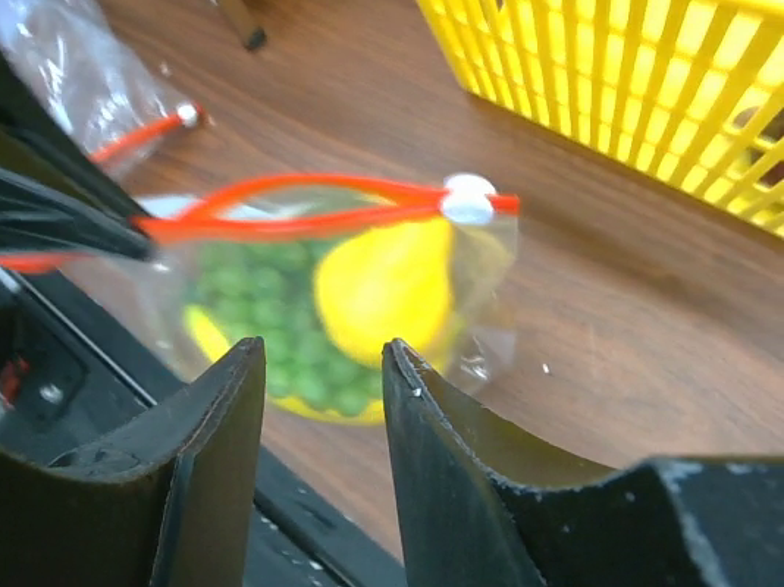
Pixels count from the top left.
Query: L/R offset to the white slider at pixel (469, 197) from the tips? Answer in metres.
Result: Right by 0.045m.
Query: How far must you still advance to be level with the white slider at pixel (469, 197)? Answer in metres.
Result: 0.051m.
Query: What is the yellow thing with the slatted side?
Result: It is a plastic basket.
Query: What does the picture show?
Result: A robot's or hand-held gripper's dark jaws are in front of a clear zip bag with yellow and green items inside, on a brown wood-look surface near a yellow basket.
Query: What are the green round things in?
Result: They are in a clear plastic bag with a red zip strip.
